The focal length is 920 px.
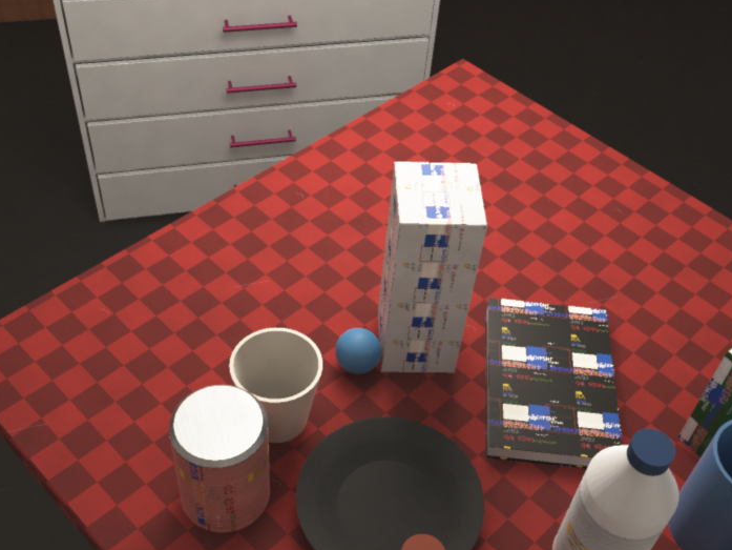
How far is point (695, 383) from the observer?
0.882 m

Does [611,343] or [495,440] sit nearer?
[495,440]

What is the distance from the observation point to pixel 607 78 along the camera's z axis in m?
2.731

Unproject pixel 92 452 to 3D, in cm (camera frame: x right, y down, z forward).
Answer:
(-23.5, 15.3, 79.0)

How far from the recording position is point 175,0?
180.8 centimetres

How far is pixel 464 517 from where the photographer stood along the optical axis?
2.478ft

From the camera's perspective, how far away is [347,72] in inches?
79.80

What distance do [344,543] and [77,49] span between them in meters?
1.402

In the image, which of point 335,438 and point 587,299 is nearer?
point 335,438

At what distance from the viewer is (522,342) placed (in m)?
0.879

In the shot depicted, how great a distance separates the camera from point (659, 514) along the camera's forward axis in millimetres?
644

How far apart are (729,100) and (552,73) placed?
51.8 cm

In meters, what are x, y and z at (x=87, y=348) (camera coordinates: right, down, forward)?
(-0.262, 0.069, 0.865)

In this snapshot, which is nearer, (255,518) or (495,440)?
(255,518)

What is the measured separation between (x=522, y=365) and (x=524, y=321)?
5.5 cm

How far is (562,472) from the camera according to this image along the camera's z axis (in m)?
0.806

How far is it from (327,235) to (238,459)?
0.364 meters

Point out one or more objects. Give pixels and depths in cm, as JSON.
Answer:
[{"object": "ball", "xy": [358, 350], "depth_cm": 83.4}, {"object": "can", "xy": [221, 457], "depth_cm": 67.0}, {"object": "cup", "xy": [278, 377], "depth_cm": 82.7}, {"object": "mug", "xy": [731, 512], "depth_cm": 69.5}]
